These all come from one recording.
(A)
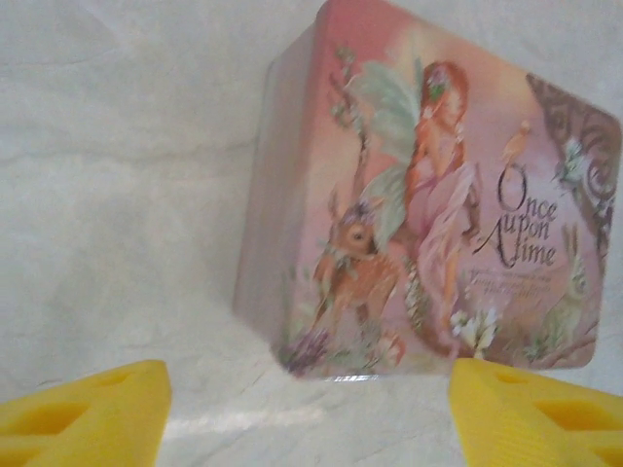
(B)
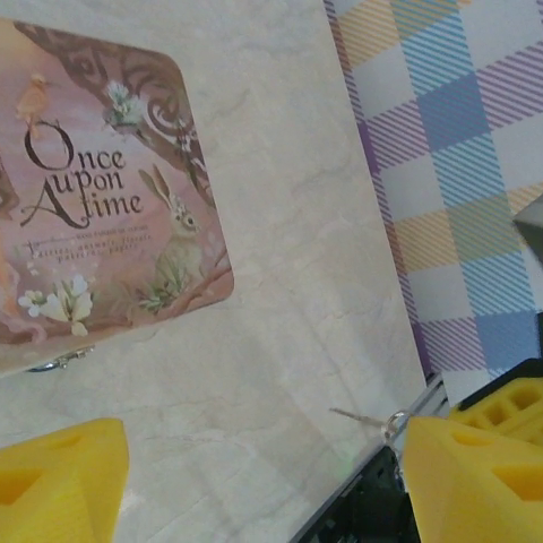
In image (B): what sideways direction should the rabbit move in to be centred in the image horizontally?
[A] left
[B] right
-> B
